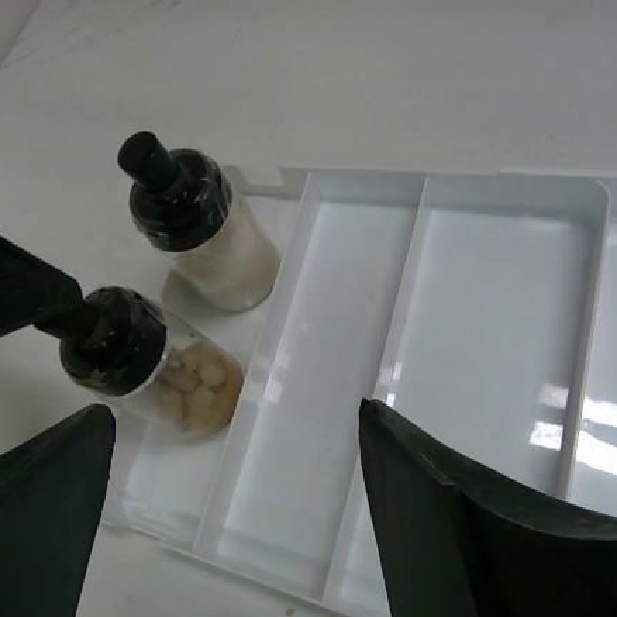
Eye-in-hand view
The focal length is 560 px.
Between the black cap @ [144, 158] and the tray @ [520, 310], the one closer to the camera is the black cap.
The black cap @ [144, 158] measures 31 millimeters across.
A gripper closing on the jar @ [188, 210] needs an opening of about 54 millimeters.
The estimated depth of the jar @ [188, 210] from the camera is 306 millimeters.
